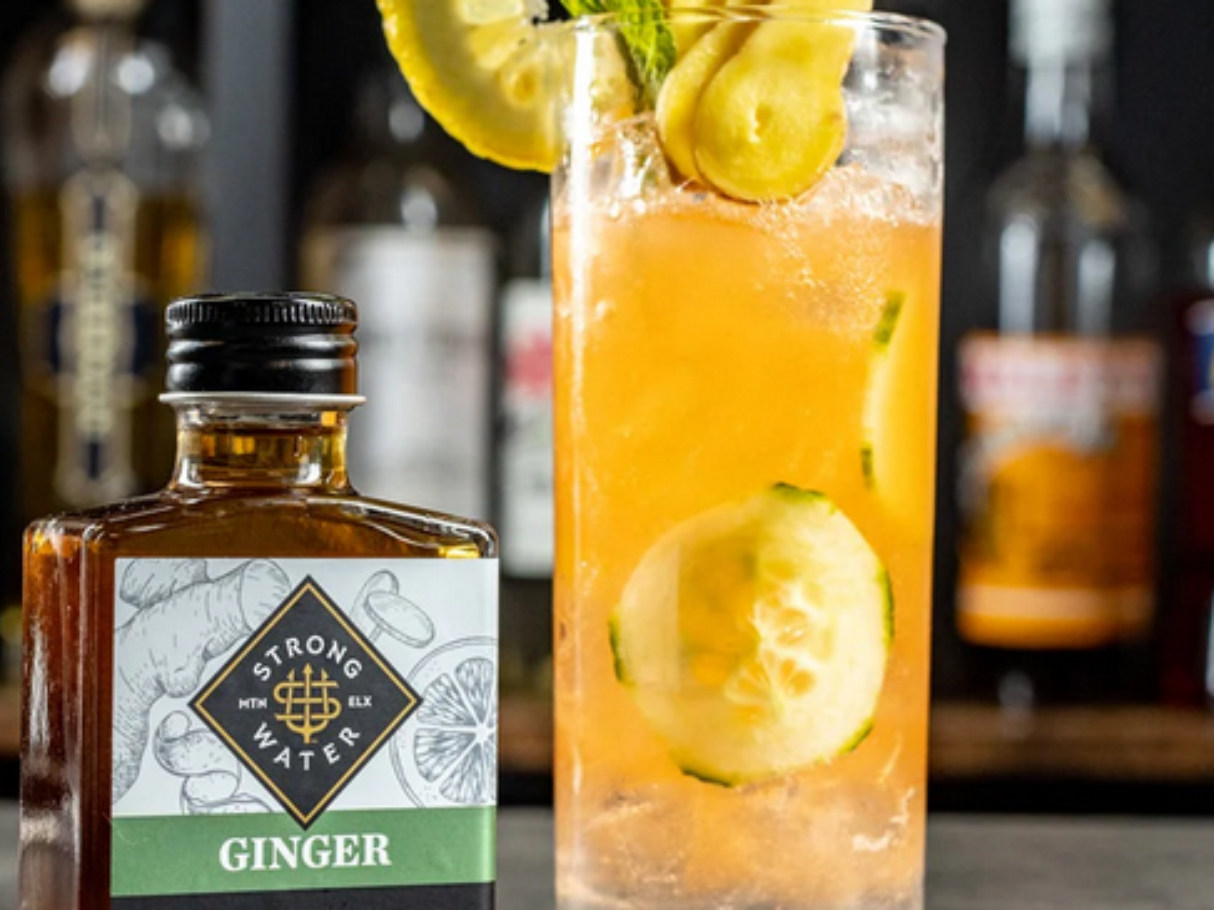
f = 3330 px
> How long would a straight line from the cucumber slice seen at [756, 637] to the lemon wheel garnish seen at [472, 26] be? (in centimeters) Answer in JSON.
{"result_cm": 12.0}
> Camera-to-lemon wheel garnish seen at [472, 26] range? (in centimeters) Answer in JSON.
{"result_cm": 56.0}
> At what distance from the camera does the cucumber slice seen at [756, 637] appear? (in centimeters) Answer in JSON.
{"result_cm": 51.0}
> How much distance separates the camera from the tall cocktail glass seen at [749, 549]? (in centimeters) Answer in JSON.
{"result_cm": 51.1}
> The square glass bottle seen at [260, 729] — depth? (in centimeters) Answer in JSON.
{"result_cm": 49.6}
